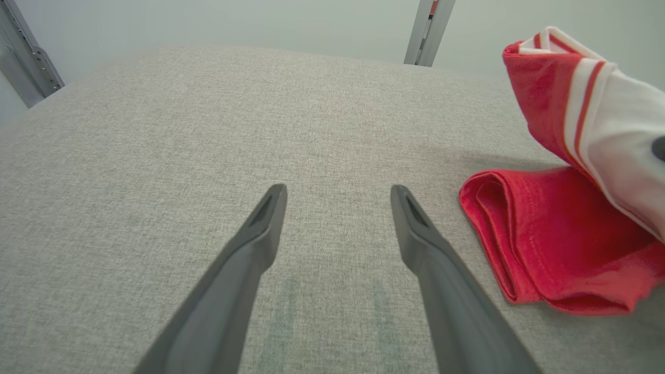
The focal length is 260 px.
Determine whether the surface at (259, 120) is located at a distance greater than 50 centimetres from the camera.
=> no
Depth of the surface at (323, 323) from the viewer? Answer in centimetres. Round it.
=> approximately 13 centimetres
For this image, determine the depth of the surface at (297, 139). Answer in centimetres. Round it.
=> approximately 22 centimetres
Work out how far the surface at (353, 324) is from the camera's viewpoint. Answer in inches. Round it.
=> approximately 5 inches
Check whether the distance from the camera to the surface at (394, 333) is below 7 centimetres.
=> no
